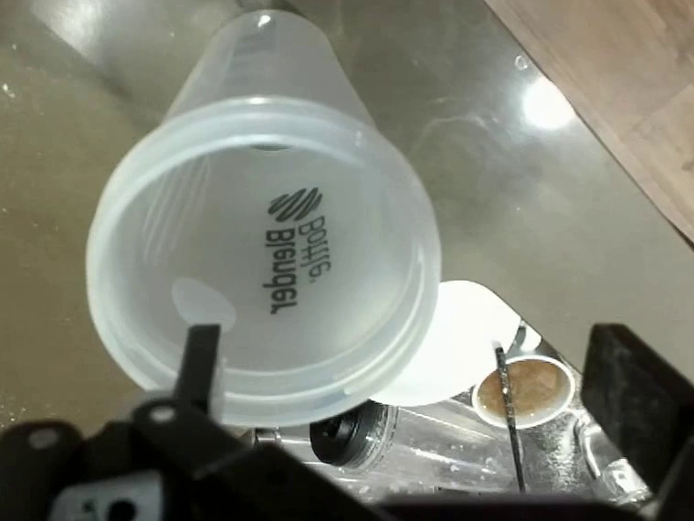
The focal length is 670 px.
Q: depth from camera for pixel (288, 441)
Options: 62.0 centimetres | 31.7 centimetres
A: 62.0 centimetres
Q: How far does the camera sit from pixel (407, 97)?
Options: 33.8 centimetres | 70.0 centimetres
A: 33.8 centimetres
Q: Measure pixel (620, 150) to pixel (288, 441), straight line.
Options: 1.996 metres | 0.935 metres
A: 0.935 metres
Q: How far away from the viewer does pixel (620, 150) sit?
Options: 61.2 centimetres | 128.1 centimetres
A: 128.1 centimetres
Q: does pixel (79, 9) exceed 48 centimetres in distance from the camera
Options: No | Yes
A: No
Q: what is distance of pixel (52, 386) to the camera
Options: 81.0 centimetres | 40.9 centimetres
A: 40.9 centimetres
